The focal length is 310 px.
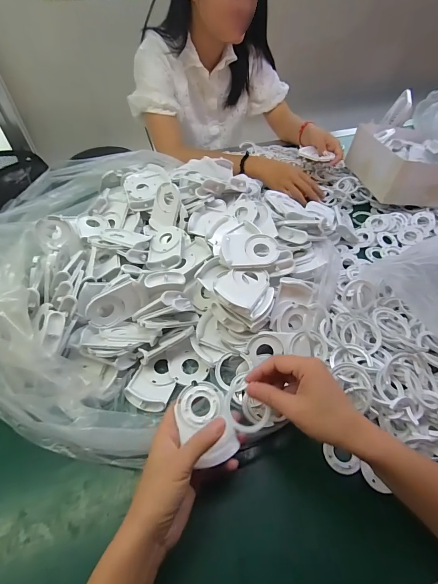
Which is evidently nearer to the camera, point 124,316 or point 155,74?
point 124,316

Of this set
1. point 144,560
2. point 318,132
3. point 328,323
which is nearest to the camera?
point 144,560

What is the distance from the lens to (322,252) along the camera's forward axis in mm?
484

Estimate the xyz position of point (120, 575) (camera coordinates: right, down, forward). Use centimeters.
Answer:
(-7.5, 21.7, 25.5)

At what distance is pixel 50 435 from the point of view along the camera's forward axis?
37.8 centimetres

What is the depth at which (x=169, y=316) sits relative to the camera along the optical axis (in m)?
0.491

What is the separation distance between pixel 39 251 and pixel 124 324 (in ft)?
0.628

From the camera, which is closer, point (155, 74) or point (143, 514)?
point (143, 514)

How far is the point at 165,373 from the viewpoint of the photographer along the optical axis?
44.2 centimetres

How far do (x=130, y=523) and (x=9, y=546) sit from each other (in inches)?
6.28

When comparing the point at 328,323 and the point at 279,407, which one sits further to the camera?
the point at 328,323

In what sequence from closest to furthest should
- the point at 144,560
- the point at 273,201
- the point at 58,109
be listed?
the point at 144,560 < the point at 273,201 < the point at 58,109

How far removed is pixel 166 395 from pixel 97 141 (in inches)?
61.13

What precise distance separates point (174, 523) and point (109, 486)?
114mm

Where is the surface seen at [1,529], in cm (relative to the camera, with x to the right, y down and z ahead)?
(-22.4, 24.4, 34.6)

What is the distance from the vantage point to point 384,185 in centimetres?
60.8

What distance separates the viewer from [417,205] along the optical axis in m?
0.635

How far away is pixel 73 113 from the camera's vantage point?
1441 mm

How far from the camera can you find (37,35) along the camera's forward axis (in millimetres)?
1195

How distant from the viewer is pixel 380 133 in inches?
27.32

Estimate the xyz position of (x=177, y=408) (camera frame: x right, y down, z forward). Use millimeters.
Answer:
(-45, 128, 355)

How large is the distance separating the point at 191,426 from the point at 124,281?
0.218 meters

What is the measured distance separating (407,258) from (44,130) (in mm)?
1613
